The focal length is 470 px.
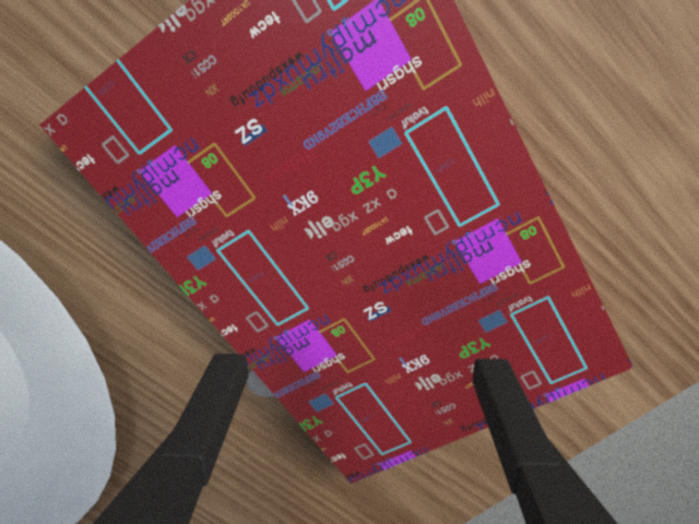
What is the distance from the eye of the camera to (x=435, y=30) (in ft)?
0.498

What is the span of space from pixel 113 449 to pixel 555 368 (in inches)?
8.65

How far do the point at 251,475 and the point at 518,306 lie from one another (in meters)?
0.183

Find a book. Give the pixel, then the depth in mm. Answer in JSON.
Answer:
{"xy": [345, 213], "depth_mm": 180}

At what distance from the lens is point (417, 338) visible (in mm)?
201

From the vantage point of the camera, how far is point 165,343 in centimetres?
23.8

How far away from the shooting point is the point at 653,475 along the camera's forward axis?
4.290 feet

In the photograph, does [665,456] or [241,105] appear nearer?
[241,105]

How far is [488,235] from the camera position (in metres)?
0.180

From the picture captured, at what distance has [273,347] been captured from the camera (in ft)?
0.681

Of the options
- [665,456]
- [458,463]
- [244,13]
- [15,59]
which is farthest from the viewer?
[665,456]

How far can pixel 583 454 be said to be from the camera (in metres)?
1.290

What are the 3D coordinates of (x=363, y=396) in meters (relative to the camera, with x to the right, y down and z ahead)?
(0.006, 0.062, 0.216)

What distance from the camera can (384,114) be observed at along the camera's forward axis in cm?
16.3

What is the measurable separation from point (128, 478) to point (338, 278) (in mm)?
197

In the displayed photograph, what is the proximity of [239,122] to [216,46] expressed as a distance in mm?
25

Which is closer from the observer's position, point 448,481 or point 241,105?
point 241,105

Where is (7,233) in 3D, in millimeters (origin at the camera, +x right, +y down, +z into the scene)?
(-156, -13, 217)
